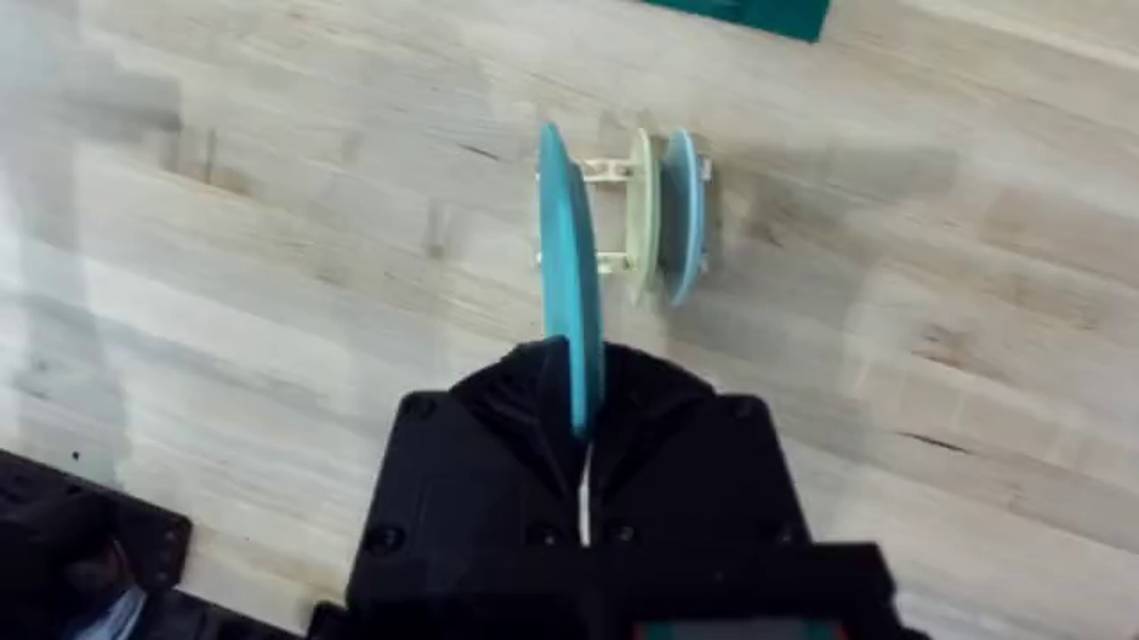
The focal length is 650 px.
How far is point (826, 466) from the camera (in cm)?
49.9
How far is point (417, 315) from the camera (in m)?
0.519
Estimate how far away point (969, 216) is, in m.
0.459
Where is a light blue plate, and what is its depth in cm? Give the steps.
Pixel: (682, 171)
Edge pixels: (680, 303), (683, 132)
Size in pixels = sqrt((683 - 680)^2 + (303 - 132)^2) = 171 px
Physical size ≈ 10.3 cm
Distance from the camera = focal length * physical size / size in pixels = 650 * 10.3 / 171 = 39.2 cm
